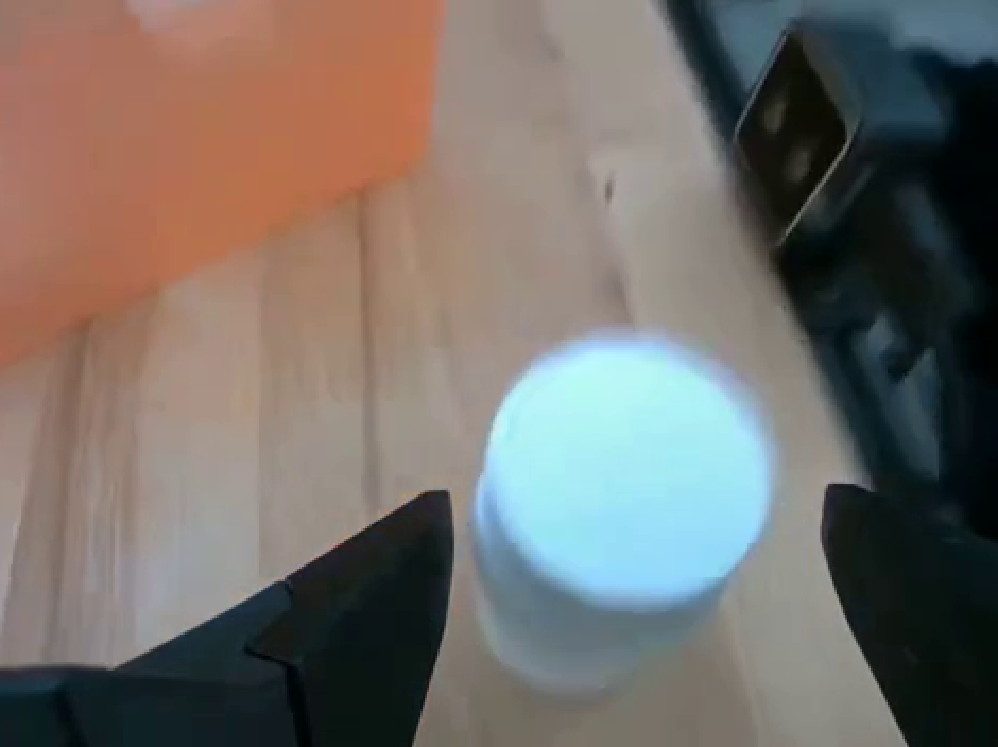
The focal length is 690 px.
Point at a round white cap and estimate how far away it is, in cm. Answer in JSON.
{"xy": [629, 463], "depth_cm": 8.4}
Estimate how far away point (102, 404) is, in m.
0.150
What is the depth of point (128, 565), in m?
0.135
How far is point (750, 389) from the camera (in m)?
0.170
